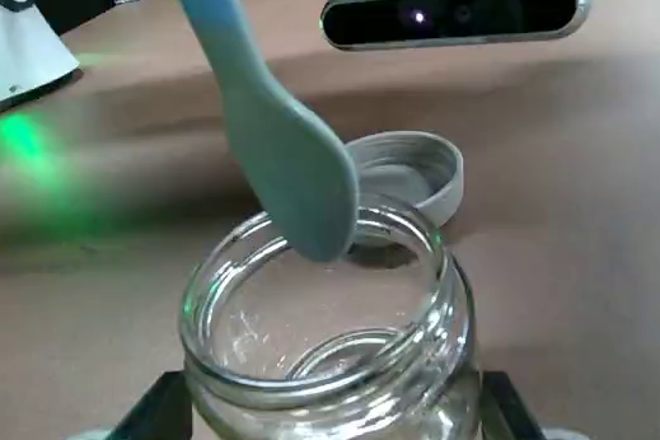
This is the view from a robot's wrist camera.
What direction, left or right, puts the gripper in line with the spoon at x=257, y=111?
Left, I think.

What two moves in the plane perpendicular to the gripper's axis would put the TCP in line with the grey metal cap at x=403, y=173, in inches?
It's 1.1 in right and 2.2 in up in the gripper's frame.

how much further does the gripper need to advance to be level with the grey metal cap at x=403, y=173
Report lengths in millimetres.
I'd say 134 mm.

